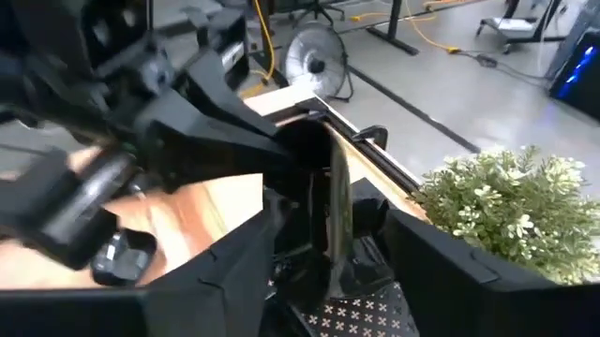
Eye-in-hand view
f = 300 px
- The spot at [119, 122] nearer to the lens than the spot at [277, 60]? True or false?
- True
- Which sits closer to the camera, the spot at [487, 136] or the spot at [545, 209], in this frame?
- The spot at [545, 209]
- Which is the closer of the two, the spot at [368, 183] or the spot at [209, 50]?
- The spot at [209, 50]
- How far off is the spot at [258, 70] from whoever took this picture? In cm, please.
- Approximately 259.1 cm
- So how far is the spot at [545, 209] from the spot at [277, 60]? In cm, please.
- Approximately 257.7 cm
